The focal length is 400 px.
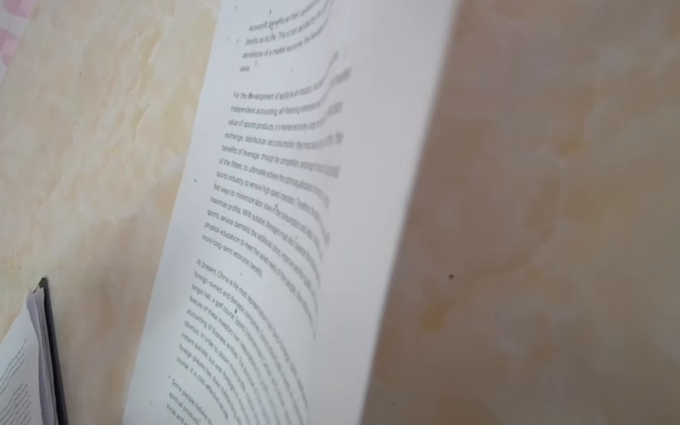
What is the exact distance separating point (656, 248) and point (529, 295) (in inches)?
1.20

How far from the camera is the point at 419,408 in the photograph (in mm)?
131

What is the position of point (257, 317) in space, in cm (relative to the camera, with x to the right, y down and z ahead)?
(-3.7, 4.4, 17.1)

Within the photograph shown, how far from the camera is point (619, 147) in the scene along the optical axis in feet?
0.366

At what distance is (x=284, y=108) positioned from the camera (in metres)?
0.178

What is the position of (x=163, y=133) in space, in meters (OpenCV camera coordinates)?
(-0.110, -0.046, 0.236)

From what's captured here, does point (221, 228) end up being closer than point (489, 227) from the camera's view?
No

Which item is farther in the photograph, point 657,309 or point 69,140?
point 69,140

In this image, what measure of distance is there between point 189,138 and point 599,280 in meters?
0.198

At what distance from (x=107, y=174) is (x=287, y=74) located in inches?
6.87

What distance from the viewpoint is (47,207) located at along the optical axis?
0.331 metres

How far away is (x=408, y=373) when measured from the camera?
134 mm

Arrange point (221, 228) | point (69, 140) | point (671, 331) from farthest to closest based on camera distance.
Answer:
point (69, 140) > point (221, 228) > point (671, 331)

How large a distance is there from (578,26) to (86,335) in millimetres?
316

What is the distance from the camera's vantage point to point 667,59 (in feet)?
0.357

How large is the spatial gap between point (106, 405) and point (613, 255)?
278 mm

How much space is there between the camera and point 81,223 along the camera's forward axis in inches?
11.36

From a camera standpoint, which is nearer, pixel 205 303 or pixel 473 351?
pixel 473 351

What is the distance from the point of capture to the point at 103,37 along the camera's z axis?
30.3 cm

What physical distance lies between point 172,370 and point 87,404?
10.5cm

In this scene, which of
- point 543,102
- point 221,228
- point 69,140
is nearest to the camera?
point 543,102

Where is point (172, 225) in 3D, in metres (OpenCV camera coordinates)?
(-0.097, 0.007, 0.220)

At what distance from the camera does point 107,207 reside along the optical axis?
0.875 feet
